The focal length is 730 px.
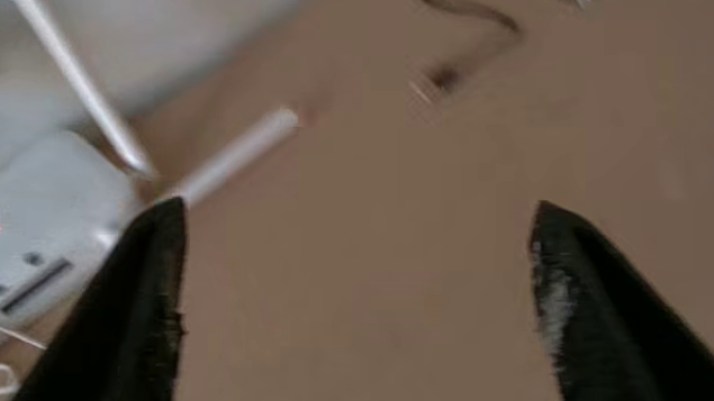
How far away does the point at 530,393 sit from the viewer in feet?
1.204

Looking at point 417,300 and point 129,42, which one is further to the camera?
point 129,42

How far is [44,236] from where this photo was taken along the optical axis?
0.450m

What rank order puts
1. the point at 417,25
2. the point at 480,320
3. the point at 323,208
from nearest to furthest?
the point at 480,320
the point at 323,208
the point at 417,25

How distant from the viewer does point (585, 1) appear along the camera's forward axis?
542 mm

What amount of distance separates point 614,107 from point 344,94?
180mm

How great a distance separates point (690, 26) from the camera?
507 millimetres

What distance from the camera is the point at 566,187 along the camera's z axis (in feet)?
1.454

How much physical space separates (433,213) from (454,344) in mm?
89

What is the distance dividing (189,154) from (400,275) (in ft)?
0.631

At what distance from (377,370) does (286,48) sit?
290 millimetres

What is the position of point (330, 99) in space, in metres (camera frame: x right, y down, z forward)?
(-0.021, -0.072, 0.532)

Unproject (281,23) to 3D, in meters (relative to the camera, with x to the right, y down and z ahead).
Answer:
(-0.063, -0.144, 0.602)

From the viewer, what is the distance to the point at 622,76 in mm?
489

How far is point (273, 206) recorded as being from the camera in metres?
0.479

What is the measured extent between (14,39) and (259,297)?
0.259 meters

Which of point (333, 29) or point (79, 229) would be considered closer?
point (79, 229)

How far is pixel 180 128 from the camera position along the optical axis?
0.544 m

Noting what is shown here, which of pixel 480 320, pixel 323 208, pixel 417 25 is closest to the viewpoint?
pixel 480 320

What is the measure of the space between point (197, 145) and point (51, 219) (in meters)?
0.120

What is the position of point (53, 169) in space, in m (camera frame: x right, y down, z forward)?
(-0.208, -0.022, 0.487)

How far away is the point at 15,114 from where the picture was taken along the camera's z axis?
527mm
